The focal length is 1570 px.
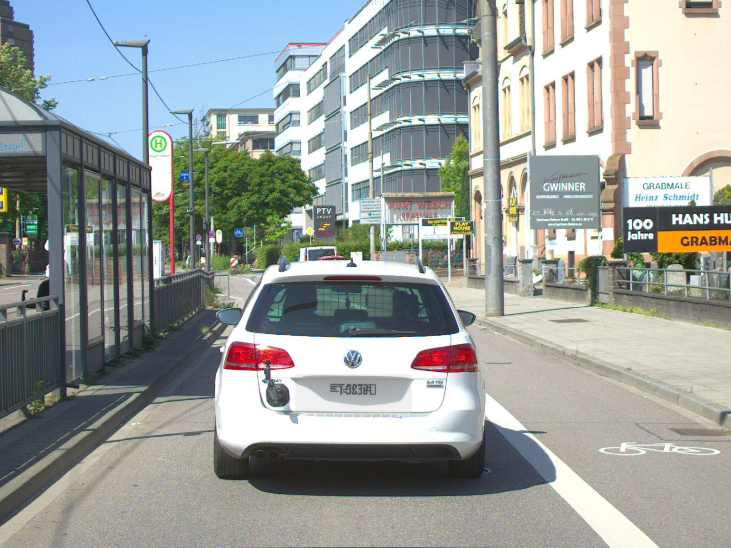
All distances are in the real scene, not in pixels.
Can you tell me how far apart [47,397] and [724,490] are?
19.2ft

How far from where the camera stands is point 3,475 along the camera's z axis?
993 centimetres

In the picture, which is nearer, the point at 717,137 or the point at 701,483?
the point at 701,483

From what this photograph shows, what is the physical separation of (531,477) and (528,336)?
55.6 feet

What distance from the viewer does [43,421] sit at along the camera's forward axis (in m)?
12.9

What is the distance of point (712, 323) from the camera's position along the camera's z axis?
87.9ft

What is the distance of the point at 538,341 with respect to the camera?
86.0 ft

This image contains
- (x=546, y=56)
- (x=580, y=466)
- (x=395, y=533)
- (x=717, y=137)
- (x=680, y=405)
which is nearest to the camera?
(x=395, y=533)

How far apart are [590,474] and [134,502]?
10.4 ft

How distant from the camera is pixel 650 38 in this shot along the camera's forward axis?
156 feet

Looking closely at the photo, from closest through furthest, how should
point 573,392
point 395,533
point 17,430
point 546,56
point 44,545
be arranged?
point 44,545 → point 395,533 → point 17,430 → point 573,392 → point 546,56

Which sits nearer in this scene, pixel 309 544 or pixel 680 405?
pixel 309 544

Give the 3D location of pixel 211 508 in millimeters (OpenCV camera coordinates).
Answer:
(-913, 1382, 9295)

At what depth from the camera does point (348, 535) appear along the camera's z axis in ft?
27.8

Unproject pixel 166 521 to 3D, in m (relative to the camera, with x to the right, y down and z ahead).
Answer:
(-1.12, 1.38, 8.78)

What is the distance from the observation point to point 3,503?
885 cm

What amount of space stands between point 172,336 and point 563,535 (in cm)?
1471

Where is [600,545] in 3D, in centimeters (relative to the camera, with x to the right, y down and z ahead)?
(121, 140, 811)

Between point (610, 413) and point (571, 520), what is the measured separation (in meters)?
5.86

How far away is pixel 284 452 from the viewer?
29.1 ft

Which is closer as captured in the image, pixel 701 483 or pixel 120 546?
pixel 120 546

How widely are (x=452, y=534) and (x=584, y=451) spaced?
3.66 metres

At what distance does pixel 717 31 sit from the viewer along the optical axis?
1859 inches
